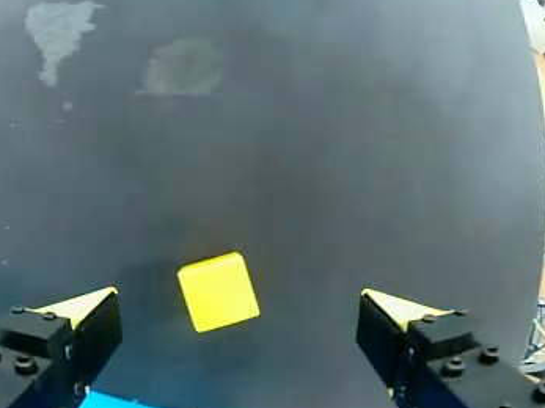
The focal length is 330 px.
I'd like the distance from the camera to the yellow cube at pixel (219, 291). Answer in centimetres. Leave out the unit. 14.2
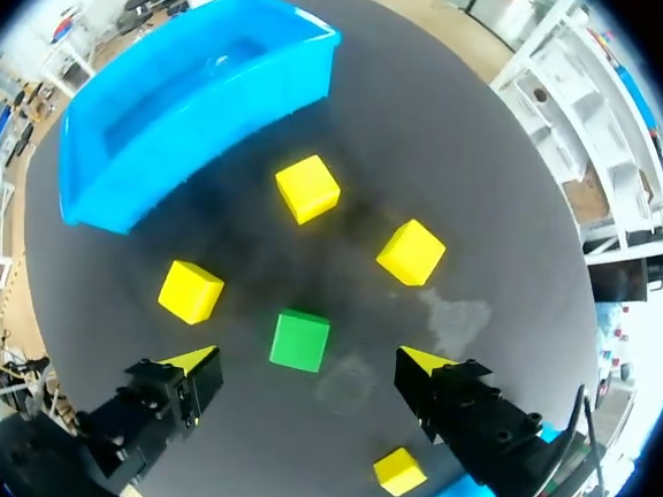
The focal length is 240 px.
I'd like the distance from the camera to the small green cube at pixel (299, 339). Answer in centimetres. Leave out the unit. 13.2
